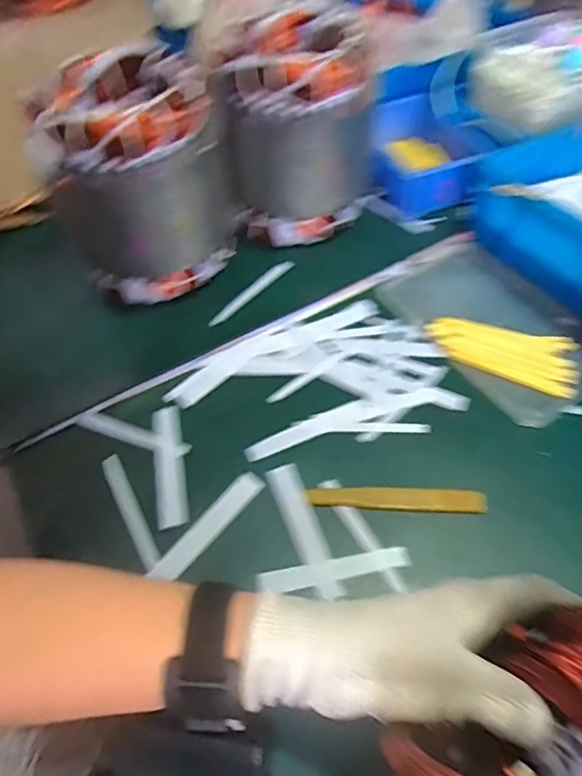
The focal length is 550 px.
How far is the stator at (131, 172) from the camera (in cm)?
47.3
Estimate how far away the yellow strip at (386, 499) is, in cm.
38.6
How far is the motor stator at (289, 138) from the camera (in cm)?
51.2
